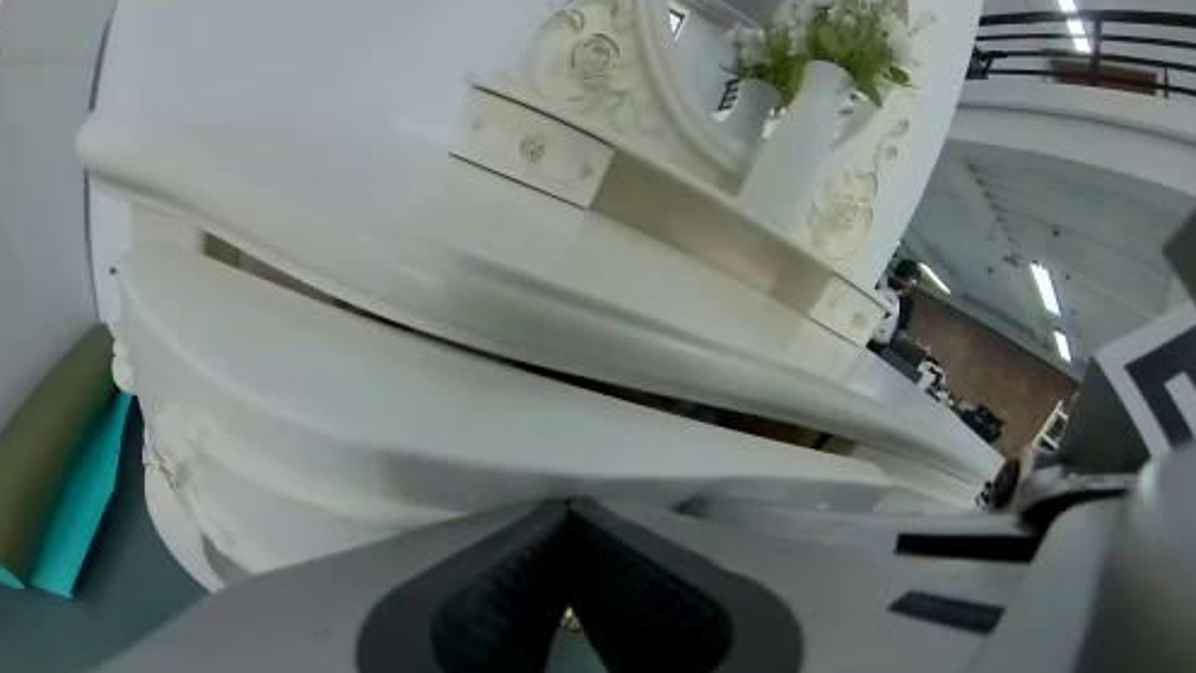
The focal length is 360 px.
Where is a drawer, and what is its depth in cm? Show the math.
Location: (502, 136)
Edge pixels: (464, 121), (602, 177)
Size in pixels = √((602 − 464)² + (177 − 121)²) = 149 px
Real size ≈ 16.1 cm
Depth = focal length × real size ÷ size in pixels = 360 × 16.1 ÷ 149 = 38.9 cm
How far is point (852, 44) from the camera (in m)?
0.322
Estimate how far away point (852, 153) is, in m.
0.484
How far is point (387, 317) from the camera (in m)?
0.124
